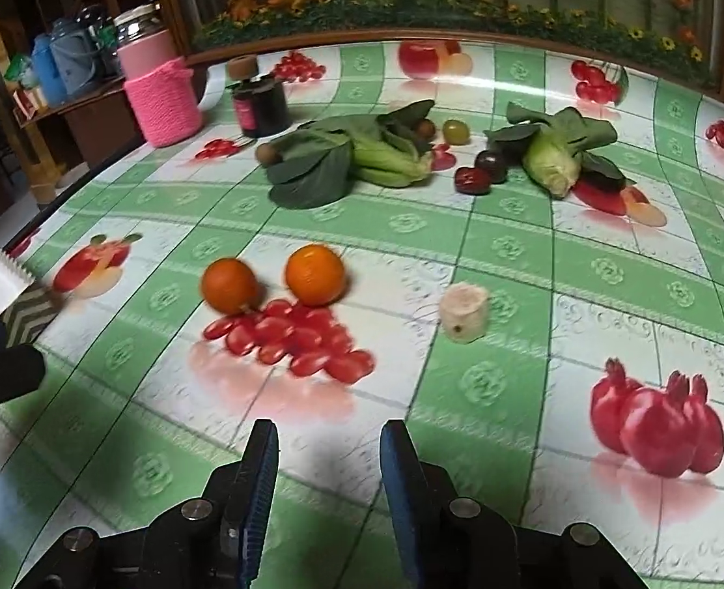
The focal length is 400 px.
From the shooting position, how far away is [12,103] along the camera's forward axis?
49.56 inches

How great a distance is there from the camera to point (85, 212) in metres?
0.348

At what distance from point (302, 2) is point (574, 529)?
1357 mm

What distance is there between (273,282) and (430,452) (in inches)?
5.28

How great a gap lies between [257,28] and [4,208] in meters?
3.169

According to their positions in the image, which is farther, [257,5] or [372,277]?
[257,5]

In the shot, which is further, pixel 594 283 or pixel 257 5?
pixel 257 5

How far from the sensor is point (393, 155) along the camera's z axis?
0.284 metres

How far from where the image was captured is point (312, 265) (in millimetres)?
202

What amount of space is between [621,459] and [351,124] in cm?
31.1

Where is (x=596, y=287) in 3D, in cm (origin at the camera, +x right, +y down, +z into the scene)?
(14.1, -0.7, 21.2)

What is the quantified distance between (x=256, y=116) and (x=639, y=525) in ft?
1.483

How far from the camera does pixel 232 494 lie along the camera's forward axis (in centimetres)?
7.8

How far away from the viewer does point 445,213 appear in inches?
10.59

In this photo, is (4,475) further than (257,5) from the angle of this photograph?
No

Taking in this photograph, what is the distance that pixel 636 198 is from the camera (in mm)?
282

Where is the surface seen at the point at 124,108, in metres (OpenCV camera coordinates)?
(-0.834, -0.702, 1.159)

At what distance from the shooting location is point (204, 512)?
70 mm

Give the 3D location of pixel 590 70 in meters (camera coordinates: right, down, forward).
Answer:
(0.262, -0.256, 0.348)

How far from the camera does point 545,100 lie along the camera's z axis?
386mm

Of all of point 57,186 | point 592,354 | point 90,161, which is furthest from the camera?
point 57,186

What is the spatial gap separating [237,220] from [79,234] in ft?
0.593

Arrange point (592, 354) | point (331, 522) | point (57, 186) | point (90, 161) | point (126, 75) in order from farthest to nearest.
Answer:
1. point (57, 186)
2. point (90, 161)
3. point (126, 75)
4. point (592, 354)
5. point (331, 522)
